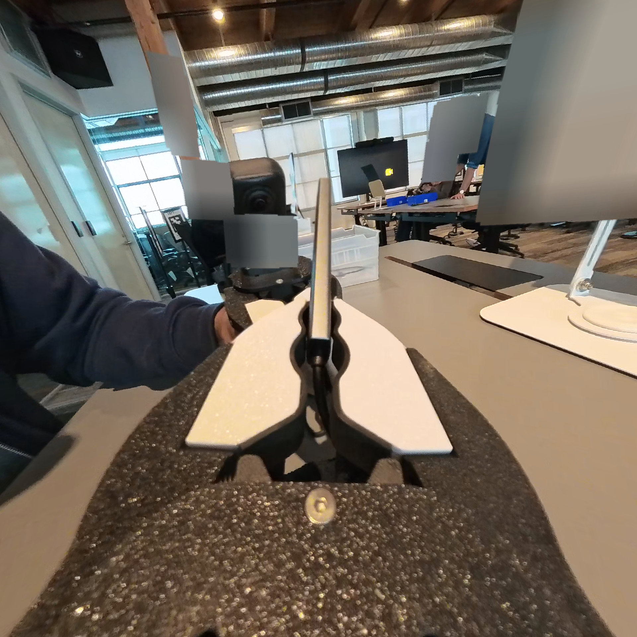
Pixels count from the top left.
Prompt: Along the camera's optical axis, how much farther is pixel [58, 73] than pixel [614, 447]? I need it in cm. Just the number.
Response: 274.7

Prompt: Looking at this photo, what's the depth of pixel [110, 299]? I need it in cm. Just the number.
Response: 34.7

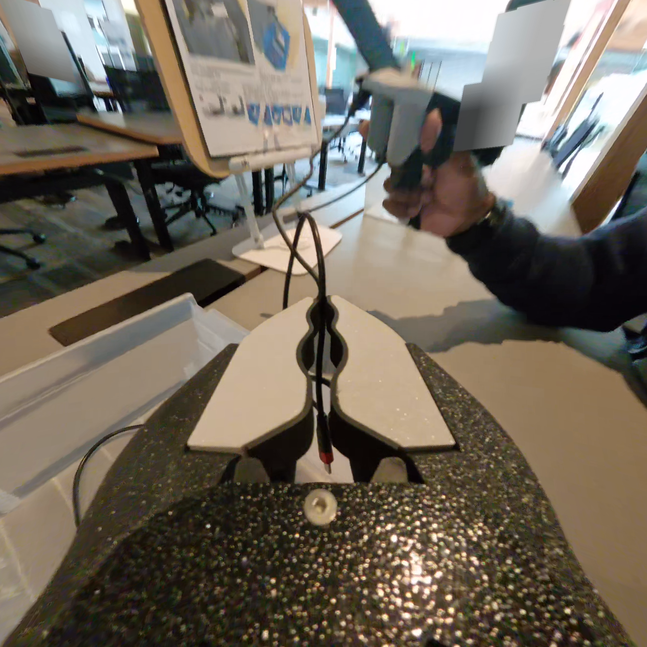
Prompt: Looking at this photo, what's the depth of pixel [153, 316]? I need it in cm. Just the number.
Response: 24.1

